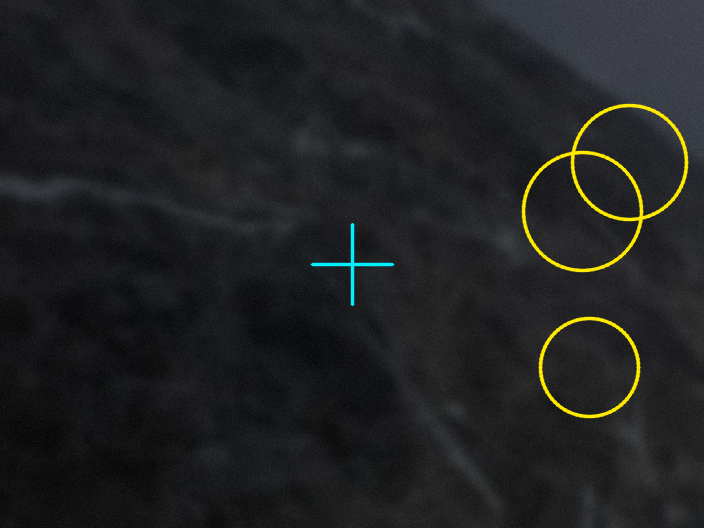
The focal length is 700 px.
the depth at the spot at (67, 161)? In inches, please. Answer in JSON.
{"value_in": 8.7}
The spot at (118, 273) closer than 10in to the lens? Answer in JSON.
{"value": true}
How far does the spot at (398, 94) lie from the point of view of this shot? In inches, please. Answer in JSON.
{"value_in": 14.2}
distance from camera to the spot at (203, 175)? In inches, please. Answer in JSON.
{"value_in": 9.9}
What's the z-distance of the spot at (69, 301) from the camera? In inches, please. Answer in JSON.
{"value_in": 7.7}
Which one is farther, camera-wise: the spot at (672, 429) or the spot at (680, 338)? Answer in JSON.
{"value": "spot at (680, 338)"}
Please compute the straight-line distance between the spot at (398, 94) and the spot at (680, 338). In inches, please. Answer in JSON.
{"value_in": 9.1}
